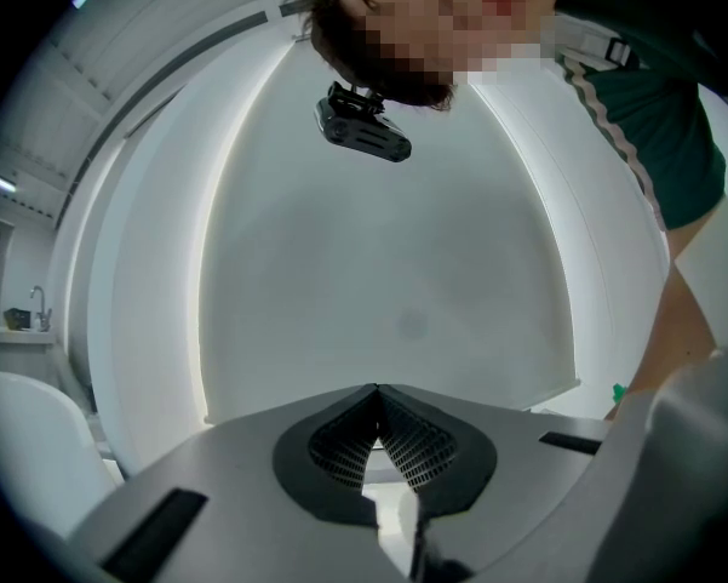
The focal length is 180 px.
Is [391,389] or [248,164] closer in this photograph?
[391,389]

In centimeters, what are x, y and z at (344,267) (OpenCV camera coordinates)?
(-3.3, -4.1, 30.4)

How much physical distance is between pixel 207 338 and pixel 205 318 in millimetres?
41

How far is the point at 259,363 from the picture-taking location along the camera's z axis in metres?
0.288

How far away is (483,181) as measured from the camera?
306 millimetres

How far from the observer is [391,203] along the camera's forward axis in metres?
0.315

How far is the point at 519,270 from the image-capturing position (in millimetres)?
278

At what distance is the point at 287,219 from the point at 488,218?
383 mm

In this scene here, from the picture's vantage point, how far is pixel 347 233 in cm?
31.3

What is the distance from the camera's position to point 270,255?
31.6 cm

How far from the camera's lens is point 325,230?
1.038 ft

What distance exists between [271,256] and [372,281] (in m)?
0.189

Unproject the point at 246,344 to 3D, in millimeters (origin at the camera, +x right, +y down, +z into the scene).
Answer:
(-213, 94, 293)

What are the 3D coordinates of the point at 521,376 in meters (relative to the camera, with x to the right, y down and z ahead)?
(0.290, 0.157, 0.251)

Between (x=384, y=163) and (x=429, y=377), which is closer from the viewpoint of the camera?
(x=429, y=377)

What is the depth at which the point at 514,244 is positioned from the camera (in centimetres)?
28.5

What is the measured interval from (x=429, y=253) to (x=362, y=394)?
0.264 m

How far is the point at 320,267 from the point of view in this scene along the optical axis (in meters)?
0.307

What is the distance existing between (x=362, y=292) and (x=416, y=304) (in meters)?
0.089

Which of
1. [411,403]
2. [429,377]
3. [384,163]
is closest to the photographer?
[411,403]

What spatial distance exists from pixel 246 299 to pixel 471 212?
0.449 m

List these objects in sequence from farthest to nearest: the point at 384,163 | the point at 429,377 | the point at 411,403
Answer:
the point at 384,163 > the point at 429,377 > the point at 411,403

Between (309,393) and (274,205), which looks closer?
(309,393)
